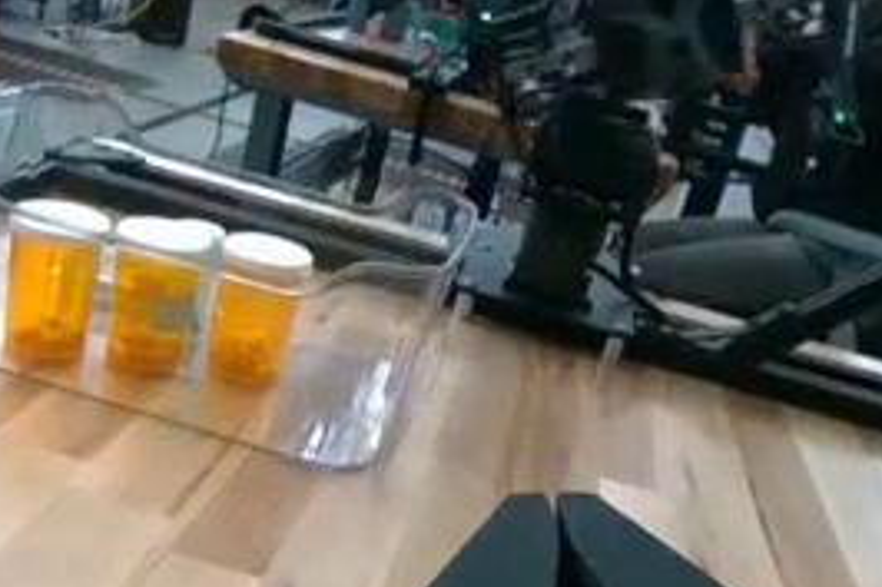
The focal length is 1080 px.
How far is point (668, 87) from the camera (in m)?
0.686
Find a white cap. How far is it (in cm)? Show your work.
Position in the image: (260, 257)
Edge pixels: (223, 245), (309, 270)
Span in the image = √((309 − 223)² + (270 − 245)²) = 90 px
Physical span ≈ 4.4 cm
Depth = focal length × physical span ÷ span in the image = 1080 × 4.4 ÷ 90 = 52.8 cm
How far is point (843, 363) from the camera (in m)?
0.807
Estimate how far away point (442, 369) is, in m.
0.650
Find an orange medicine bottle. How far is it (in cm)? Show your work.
Position in the image: (54, 230)
Edge pixels: (52, 364), (62, 199)
Span in the image = √((62 − 52)² + (364 − 199)²) = 165 px
Physical span ≈ 8.0 cm
Depth = focal length × physical span ÷ span in the image = 1080 × 8.0 ÷ 165 = 52.4 cm
